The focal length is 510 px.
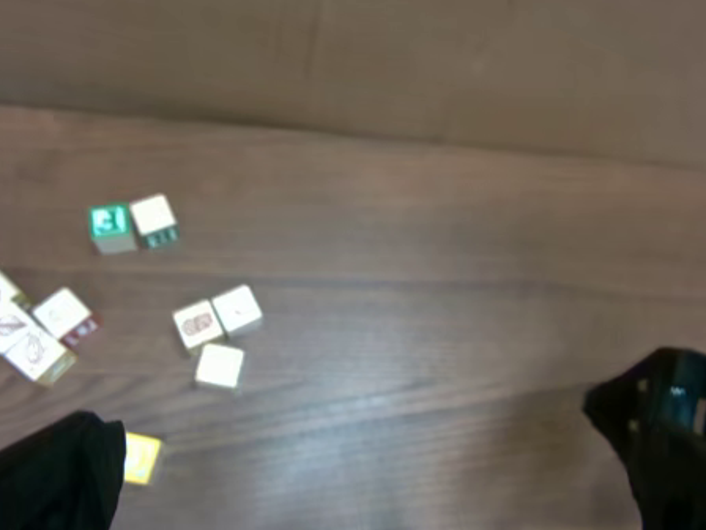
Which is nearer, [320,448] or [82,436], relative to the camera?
[82,436]

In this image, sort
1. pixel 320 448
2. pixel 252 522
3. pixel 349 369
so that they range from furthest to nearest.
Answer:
pixel 349 369 > pixel 320 448 > pixel 252 522

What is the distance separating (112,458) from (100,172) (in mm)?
438

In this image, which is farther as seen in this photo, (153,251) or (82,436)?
(153,251)

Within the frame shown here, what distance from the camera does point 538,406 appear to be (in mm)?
457

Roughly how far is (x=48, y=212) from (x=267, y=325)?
21.7 cm

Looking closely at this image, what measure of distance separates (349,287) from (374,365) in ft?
0.24

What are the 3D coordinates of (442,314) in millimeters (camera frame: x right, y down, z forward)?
(83, 46, 476)

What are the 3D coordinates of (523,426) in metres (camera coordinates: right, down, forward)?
(0.150, 0.142, 0.448)

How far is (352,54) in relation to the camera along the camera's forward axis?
17.44 inches

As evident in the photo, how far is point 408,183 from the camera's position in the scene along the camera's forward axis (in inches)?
20.75

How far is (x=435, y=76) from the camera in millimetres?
466

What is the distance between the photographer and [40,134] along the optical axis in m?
0.48

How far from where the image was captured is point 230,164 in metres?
0.50

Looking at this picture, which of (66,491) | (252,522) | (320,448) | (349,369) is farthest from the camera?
(349,369)

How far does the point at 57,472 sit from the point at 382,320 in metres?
0.39

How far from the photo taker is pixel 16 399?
0.39 meters

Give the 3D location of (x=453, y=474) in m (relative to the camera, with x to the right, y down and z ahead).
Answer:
(0.083, 0.172, 0.421)

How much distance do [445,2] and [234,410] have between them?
361mm

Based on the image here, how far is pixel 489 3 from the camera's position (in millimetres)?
394

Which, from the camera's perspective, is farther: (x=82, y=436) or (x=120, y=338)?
(x=120, y=338)

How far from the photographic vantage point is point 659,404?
0.24 meters

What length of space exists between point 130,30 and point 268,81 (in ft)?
0.40
